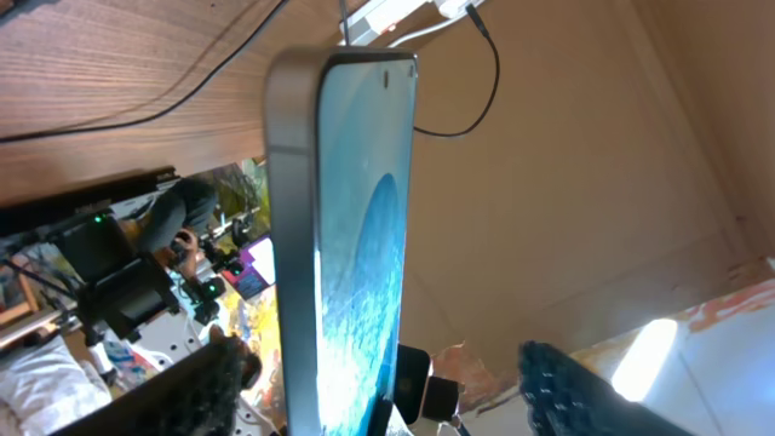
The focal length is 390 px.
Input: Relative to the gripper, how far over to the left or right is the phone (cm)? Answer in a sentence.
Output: To line the gripper up with the phone, it needs to move 0.6 centimeters left.
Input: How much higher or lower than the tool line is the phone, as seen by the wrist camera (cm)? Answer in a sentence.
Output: The TCP, moving up or down in the tool frame to center on the phone, needs to go 6.3 centimeters up.
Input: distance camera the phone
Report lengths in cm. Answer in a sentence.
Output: The distance from the camera to the phone is 5.7 centimeters.
